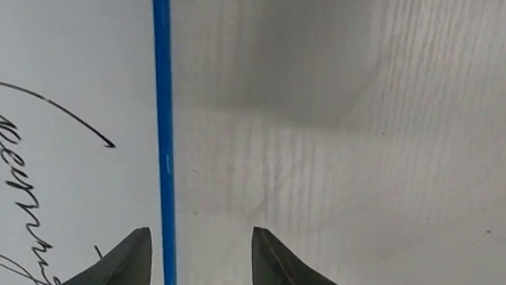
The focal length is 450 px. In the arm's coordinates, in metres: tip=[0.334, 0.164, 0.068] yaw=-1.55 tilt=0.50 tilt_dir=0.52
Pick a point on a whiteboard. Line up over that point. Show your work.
Whiteboard: at (5, 90)
Spot straight below the gripper: (236, 167)
Gap right in the picture ≈ -0.114 m
Gap up in the picture ≈ 0.030 m
Picture right, in the arm's axes = (cos(yaw), sin(yaw)) = (cos(-1.55), sin(-1.55)) = (0.021, -1.000)
Picture up, in the arm's axes = (-sin(yaw), cos(yaw)) = (1.000, 0.021)
Move = gap right × picture right + gap up × picture up = -0.114 × (0.021, -1.000) + 0.030 × (1.000, 0.021) = (0.028, 0.115) m
New position = tip + move = (0.334, 0.164) + (0.028, 0.115) = (0.362, 0.279) m
Distance to move = √(0.028² + 0.115²) = 0.118 m
Lined up already (within 0.02 m)? 0.118 ≥ 0.02, so no
